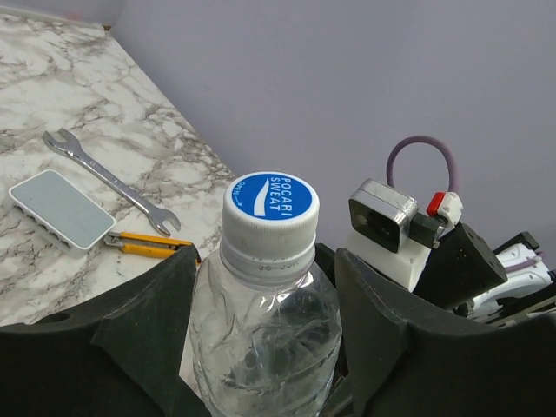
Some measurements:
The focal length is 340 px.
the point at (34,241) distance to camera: 37 centimeters.
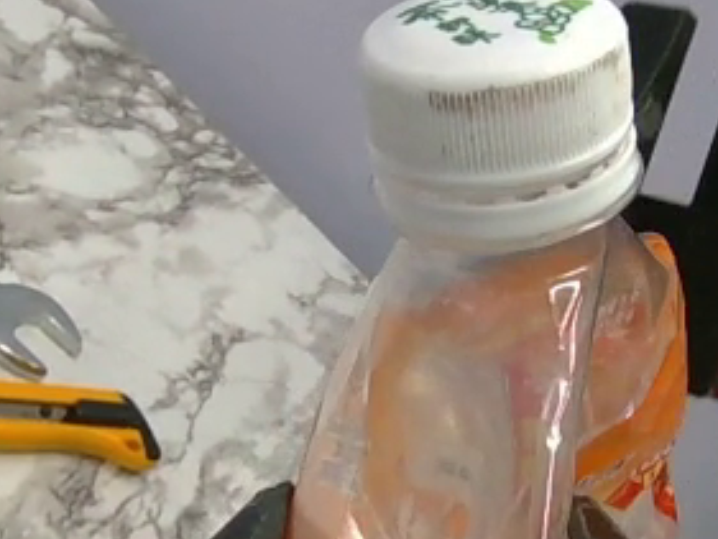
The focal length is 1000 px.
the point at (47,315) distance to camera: 49 centimeters.
